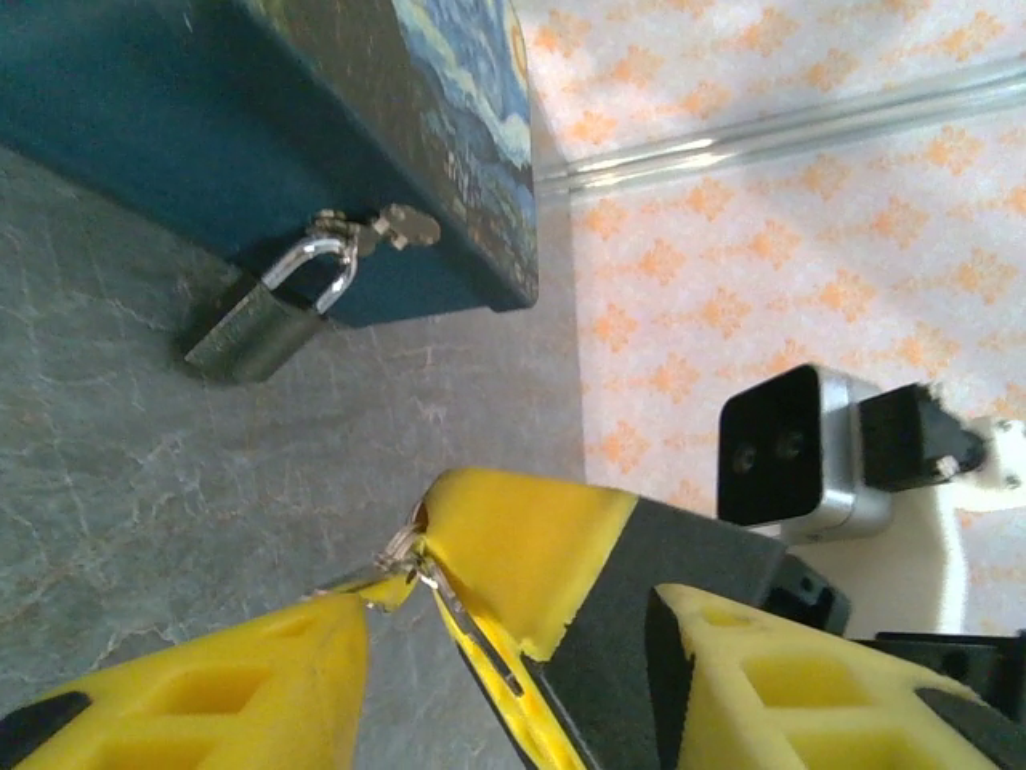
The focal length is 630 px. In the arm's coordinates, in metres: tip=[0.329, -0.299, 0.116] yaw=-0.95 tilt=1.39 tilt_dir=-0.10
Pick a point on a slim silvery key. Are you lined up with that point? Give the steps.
Slim silvery key: pixel (468, 628)
Going straight down, the gripper lands at: (9, 625)
Gap right in the picture ≈ 0.020 m
Gap up in the picture ≈ -0.001 m
Picture right, in the arm's axes = (cos(yaw), sin(yaw)) = (cos(-0.95), sin(-0.95)) = (0.582, -0.813)
Picture up, in the arm's axes = (-sin(yaw), cos(yaw)) = (0.813, 0.582)
Move = gap right · picture right + gap up · picture up = 0.020 · (0.582, -0.813) + (-0.001) · (0.813, 0.582) = (0.011, -0.017) m
Target = tip + move = (0.329, -0.299) + (0.011, -0.017) = (0.340, -0.316) m
Distance to move = √(0.011² + (-0.017)²) = 0.02025 m
Lined up (within 0.02 m)? 0.02025 ≥ 0.02, so no
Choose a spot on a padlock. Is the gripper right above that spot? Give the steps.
Padlock: pixel (257, 324)
Going straight down, the gripper lands at: (9, 625)
Gap right in the picture ≈ 0.026 m
Gap up in the picture ≈ 0.075 m
Picture right, in the arm's axes = (cos(yaw), sin(yaw)) = (cos(-0.95), sin(-0.95)) = (0.582, -0.813)
Picture up, in the arm's axes = (-sin(yaw), cos(yaw)) = (0.813, 0.582)
Move = gap right · picture right + gap up · picture up = 0.026 · (0.582, -0.813) + 0.075 · (0.813, 0.582) = (0.076, 0.023) m
Target = tip + move = (0.329, -0.299) + (0.076, 0.023) = (0.405, -0.276) m
Distance to move = √(0.076² + 0.023²) = 0.079 m
Lined up (within 0.02 m)? 0.079 ≥ 0.02, so no
